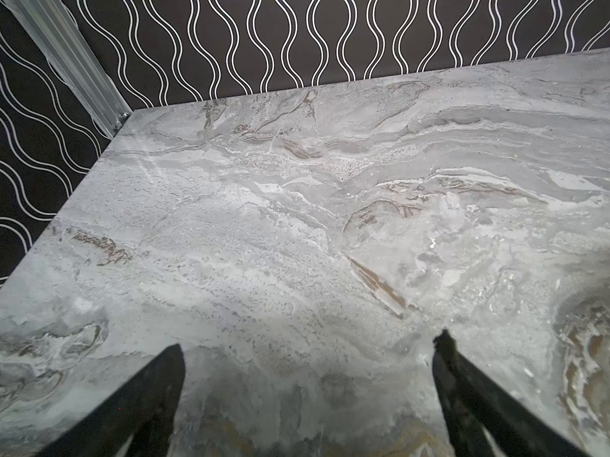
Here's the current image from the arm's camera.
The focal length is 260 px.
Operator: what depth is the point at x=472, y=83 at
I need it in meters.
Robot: 0.313 meters
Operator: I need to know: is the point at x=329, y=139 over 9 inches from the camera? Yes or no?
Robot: Yes
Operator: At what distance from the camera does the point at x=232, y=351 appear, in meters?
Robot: 0.165 meters
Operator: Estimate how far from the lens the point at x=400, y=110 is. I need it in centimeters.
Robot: 29.8 centimeters
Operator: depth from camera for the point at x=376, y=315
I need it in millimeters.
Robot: 163 millimeters
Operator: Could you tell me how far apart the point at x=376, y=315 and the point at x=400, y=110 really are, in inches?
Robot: 9.4 inches
